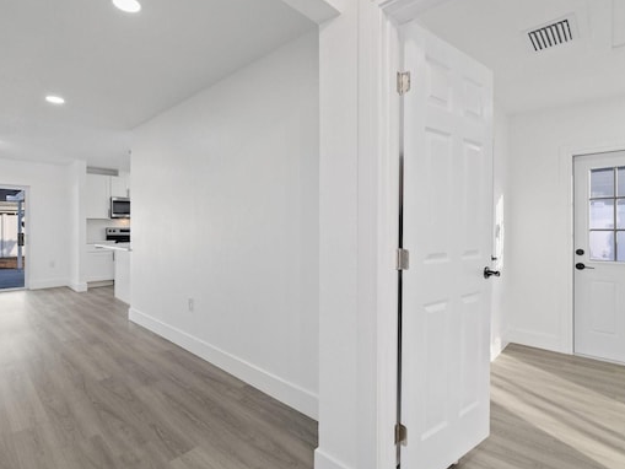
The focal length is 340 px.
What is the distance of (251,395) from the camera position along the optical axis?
2.55 meters

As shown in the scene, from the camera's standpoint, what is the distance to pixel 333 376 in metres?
1.68

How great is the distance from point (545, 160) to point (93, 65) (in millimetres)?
4466

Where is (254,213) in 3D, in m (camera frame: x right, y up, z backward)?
(-0.47, 0.17, -2.69)

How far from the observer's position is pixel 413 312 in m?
1.60

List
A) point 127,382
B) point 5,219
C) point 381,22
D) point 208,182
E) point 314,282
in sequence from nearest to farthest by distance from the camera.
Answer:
point 381,22 < point 314,282 < point 127,382 < point 208,182 < point 5,219

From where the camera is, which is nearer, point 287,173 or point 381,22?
point 381,22

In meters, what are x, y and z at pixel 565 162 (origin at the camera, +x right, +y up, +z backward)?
(2.60, 0.74, -3.73)

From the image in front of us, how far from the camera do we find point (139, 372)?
2884 mm

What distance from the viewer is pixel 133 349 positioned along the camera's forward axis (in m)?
3.43

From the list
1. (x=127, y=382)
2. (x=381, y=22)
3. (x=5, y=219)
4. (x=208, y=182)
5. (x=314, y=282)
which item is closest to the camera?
(x=381, y=22)

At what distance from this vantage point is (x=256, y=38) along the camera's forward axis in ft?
7.79

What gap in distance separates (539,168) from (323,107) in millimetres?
3209

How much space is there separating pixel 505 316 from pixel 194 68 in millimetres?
3984

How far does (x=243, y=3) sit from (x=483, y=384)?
2.63m

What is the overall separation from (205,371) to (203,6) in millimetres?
2756

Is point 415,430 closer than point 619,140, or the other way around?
point 415,430

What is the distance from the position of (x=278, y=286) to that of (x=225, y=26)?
1.81m

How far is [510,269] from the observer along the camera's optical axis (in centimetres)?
401

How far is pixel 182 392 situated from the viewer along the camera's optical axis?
2.58 m

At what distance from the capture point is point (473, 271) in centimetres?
195

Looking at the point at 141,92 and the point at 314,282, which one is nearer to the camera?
the point at 314,282

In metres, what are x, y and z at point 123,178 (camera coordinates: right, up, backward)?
(-4.28, 1.26, -7.44)
